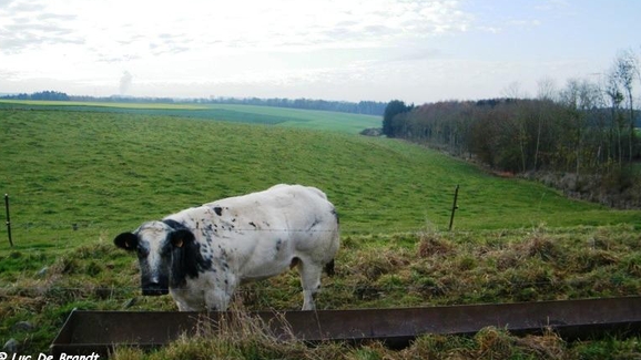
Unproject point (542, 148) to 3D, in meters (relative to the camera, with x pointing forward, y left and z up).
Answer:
(54.18, -22.37, 3.12)

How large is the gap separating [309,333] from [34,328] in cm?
376

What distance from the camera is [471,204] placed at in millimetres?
36099

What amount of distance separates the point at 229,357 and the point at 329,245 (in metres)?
3.41

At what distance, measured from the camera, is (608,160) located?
1665 inches

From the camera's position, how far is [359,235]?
15.8 meters

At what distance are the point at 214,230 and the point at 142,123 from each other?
52678 millimetres

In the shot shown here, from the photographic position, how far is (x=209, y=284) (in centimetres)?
710

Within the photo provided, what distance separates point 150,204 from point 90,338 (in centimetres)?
2149

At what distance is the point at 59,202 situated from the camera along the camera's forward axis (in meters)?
26.0

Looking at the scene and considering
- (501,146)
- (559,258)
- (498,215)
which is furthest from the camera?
(501,146)

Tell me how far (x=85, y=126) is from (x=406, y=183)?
2905 cm

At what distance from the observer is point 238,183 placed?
34.7 meters

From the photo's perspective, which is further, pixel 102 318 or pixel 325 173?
pixel 325 173

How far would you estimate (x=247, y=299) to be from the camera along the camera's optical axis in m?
8.60

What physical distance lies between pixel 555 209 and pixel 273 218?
32720 millimetres

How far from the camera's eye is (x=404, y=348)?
6269 mm

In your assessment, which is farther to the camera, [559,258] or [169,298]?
[559,258]

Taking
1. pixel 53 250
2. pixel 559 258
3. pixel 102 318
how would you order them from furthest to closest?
pixel 53 250 → pixel 559 258 → pixel 102 318

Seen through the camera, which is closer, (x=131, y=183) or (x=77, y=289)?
(x=77, y=289)

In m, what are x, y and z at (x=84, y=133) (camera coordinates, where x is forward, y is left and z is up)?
(45.21, 19.74, 3.90)

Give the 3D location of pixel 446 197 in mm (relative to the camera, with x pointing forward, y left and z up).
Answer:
(38759, -9057, -1278)

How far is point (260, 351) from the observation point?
5.55 m
